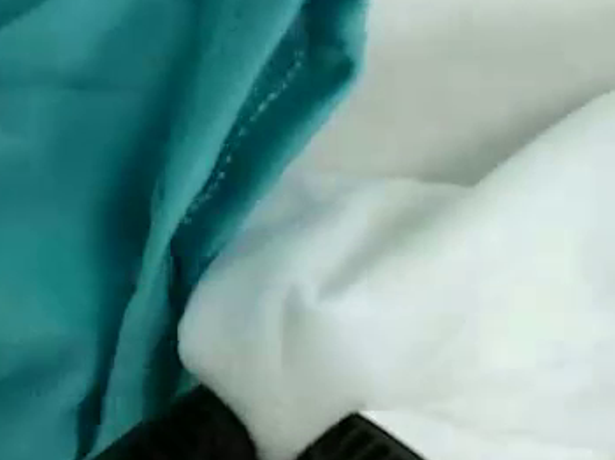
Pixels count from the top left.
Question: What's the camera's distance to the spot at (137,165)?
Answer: 0.136 meters

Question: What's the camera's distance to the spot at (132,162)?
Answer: 0.136 meters

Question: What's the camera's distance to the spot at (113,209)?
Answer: 0.138 meters

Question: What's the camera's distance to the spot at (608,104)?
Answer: 0.144 meters

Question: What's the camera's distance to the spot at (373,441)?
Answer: 0.110 meters

